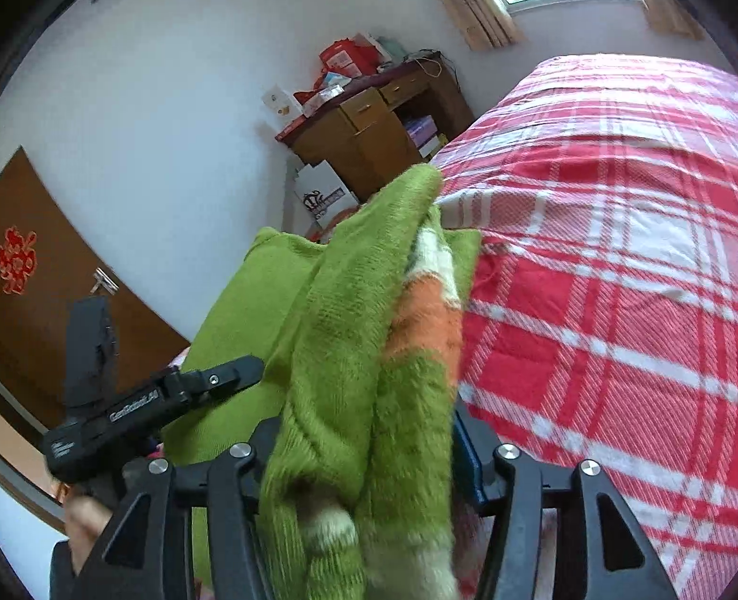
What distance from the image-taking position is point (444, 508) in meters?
0.063

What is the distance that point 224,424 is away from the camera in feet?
0.412

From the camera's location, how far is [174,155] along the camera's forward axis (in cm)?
116.1

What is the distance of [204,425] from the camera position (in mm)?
126

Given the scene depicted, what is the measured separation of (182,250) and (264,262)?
4.646ft

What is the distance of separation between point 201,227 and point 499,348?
1.600 meters

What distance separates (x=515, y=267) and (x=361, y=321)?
0.083 meters

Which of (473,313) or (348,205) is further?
(348,205)

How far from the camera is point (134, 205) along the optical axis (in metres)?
1.086

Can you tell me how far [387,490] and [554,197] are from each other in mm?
172

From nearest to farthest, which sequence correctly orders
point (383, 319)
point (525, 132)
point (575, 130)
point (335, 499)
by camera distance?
point (335, 499) < point (383, 319) < point (575, 130) < point (525, 132)

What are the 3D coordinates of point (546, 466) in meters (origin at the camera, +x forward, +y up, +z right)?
(0.063, -0.048, 0.052)

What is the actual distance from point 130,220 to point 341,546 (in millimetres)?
1664

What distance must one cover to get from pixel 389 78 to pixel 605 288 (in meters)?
1.653

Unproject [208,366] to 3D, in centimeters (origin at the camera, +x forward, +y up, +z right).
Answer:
(16.2, -4.1, -10.2)

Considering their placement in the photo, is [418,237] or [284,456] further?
[418,237]

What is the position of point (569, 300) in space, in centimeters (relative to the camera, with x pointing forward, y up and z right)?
(10.1, 0.1, 8.3)

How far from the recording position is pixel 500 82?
4.496 ft

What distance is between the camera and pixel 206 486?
6.0 cm

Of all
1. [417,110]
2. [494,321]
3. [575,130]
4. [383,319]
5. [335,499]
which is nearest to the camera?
[335,499]

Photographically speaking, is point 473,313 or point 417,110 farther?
point 417,110

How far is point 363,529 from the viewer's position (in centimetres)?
6.5

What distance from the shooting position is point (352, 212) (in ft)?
4.844
